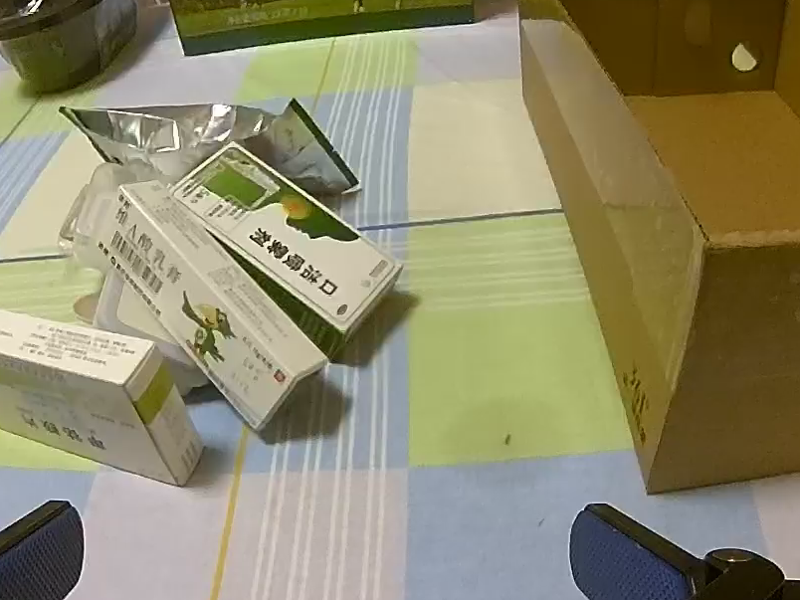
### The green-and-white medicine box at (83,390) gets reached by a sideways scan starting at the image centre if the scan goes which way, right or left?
left

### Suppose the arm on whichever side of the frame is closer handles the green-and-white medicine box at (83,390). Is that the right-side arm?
no

